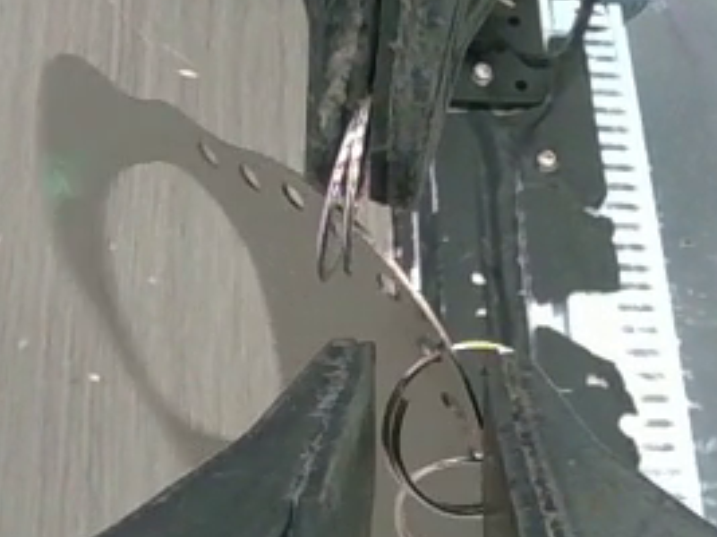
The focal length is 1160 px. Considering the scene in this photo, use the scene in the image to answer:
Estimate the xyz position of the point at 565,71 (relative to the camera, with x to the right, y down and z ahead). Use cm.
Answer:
(10.7, -10.1, 58.6)

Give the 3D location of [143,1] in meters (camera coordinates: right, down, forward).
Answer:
(-0.106, -0.133, 0.581)

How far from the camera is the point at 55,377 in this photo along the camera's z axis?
19.40 inches

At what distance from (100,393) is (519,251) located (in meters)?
0.197

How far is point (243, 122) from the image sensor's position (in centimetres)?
55.6

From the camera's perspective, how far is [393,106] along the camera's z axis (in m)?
0.132

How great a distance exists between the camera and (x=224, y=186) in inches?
21.24

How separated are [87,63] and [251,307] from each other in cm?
15.0

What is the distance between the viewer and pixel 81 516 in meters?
0.468

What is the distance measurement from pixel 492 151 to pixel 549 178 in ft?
0.100

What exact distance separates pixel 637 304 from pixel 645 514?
1.505ft

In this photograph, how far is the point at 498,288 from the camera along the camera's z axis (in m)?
0.530

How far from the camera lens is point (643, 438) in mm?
503

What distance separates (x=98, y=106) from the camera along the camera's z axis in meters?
0.552

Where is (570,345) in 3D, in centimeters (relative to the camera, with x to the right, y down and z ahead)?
(9.6, 3.4, 51.8)

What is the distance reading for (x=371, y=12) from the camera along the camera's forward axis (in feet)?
0.428
